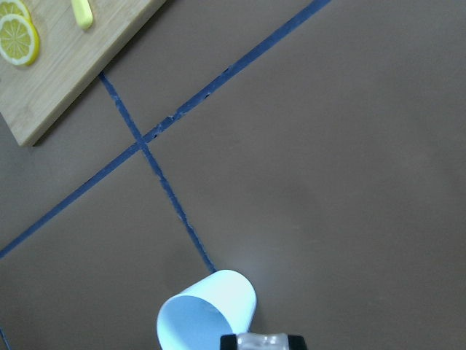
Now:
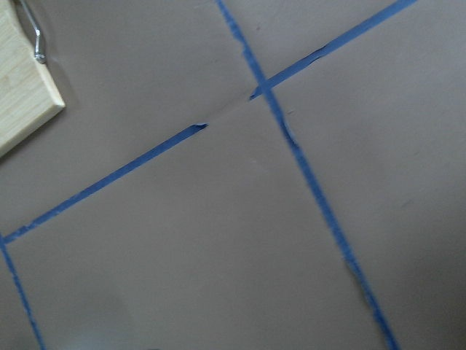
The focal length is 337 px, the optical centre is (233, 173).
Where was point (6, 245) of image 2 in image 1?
[147, 144]
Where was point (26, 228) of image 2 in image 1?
[171, 119]
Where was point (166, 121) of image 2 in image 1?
out of view
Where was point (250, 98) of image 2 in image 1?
out of view
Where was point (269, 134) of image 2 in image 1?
out of view
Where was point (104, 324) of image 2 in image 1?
[282, 220]
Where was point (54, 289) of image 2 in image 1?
[212, 187]
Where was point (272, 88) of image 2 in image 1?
out of view
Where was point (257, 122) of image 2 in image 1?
out of view
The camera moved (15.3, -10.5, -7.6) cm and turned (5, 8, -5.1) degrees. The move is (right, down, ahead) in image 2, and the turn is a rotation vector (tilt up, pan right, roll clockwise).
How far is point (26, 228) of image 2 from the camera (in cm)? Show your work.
Same point in image 1: (171, 119)
Lens distortion: small
Corrected for the turn = (171, 119) rotated by (-5, -8, 5.1) degrees = (126, 140)
Parallax in x = 126 - 26 = 100 px
Pixels from centre = 126 - 233 = -107 px
Depth = (focal length × move right - pixels from centre × move ahead) / parallax = (337 × 15.3 - (-107) × (-7.6)) / 100 = (5156.1 - 813.2) / 100 = 4342.9 / 100 = 43.4 cm
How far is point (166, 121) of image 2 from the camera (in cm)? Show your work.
Same point in image 1: out of view, so can't triangulate
Depth by eye ≈ 38.4 cm
